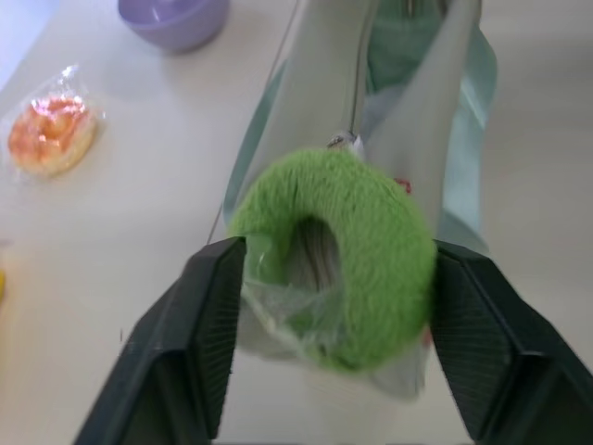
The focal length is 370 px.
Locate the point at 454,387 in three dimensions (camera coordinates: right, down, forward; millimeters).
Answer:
(34, 36, 78)

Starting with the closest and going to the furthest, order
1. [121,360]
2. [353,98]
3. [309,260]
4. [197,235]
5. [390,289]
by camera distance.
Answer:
[121,360], [390,289], [309,260], [353,98], [197,235]

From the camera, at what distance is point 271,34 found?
423 mm

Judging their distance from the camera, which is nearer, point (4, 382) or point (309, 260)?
point (309, 260)

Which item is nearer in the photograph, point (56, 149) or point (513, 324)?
point (513, 324)

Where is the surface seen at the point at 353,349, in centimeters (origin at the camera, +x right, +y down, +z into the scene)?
(1.3, 3.0, 8.6)

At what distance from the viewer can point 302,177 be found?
0.104 meters

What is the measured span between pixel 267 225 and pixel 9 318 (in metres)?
0.389

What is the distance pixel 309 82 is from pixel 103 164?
13.78 inches

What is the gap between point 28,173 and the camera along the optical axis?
445 millimetres

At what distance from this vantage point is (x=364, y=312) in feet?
0.279

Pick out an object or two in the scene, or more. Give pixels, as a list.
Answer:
- green plush keychain (338, 256)

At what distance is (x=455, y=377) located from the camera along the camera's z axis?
7.8 cm

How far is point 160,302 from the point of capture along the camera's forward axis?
0.230 ft

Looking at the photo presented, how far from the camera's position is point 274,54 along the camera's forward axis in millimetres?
407

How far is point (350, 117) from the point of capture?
0.147 m

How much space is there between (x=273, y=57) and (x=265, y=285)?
0.353 meters
